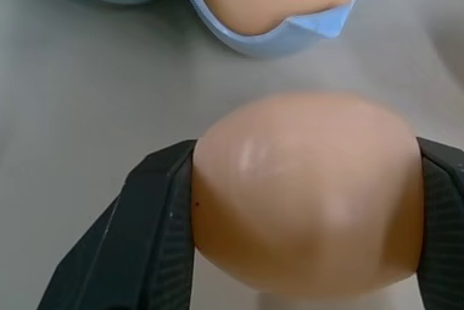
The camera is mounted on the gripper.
range to the loose egg seen at 306,192 (cm)	7.9
object width the loose egg seen at 306,192 (cm)	4.0
